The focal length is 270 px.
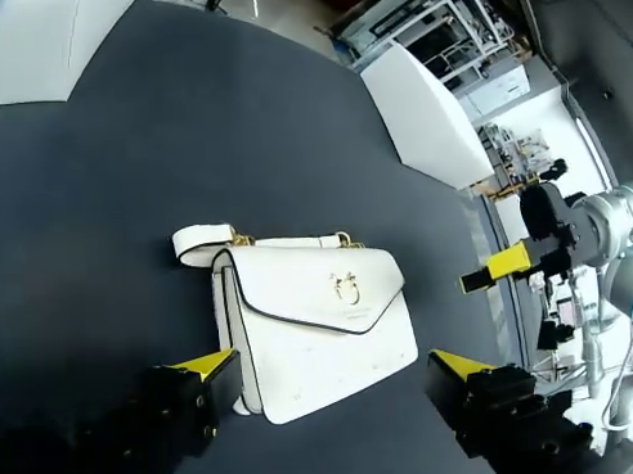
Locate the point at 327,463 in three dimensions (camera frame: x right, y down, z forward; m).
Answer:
(0.008, 0.238, 0.215)

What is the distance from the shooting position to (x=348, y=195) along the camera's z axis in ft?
1.30

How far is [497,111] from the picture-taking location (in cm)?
374.5

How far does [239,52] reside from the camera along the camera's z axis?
37.2cm

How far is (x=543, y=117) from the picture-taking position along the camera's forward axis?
357.8 cm

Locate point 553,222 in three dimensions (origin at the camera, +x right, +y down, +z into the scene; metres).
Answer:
(0.274, -0.024, 0.227)

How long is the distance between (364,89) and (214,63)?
1.403 ft

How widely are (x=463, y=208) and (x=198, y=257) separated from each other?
82.7cm

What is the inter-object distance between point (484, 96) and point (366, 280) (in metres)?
4.89

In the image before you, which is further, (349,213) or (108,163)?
(349,213)

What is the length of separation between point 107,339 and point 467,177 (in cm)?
83.5

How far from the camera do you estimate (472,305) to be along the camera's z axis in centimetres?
58.7

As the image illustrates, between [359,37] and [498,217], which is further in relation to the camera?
[359,37]

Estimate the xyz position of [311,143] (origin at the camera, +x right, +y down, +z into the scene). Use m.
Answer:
(-0.008, -0.140, 0.390)

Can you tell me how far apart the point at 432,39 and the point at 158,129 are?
3905mm

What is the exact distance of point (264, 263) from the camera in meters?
0.21

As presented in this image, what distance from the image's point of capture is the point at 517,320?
3.228 feet

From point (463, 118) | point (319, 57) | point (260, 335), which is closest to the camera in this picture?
point (260, 335)

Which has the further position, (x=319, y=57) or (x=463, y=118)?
(x=463, y=118)

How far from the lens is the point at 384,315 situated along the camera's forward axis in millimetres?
271

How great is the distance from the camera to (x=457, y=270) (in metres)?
0.58

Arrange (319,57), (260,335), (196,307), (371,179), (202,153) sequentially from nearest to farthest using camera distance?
(260,335)
(196,307)
(202,153)
(371,179)
(319,57)

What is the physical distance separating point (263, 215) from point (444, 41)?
3994mm
